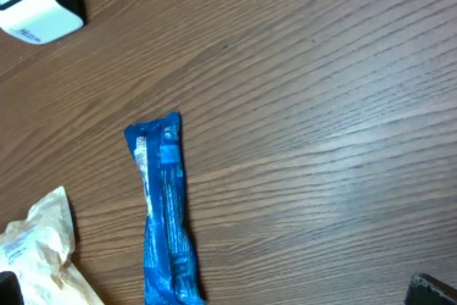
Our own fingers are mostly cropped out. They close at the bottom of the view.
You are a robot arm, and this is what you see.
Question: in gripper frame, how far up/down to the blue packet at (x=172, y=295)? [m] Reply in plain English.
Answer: In gripper coordinates, the vertical correction needed to align with the blue packet at (x=172, y=295) is 0.226 m down.

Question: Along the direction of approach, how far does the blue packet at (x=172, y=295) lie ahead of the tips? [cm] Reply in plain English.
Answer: In the pointing direction, the distance still to close between the jaws and the blue packet at (x=172, y=295) is 22.6 cm.

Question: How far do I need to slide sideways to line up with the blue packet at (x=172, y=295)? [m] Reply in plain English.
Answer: The left-right offset of the blue packet at (x=172, y=295) with respect to the end effector is 0.040 m to the left.

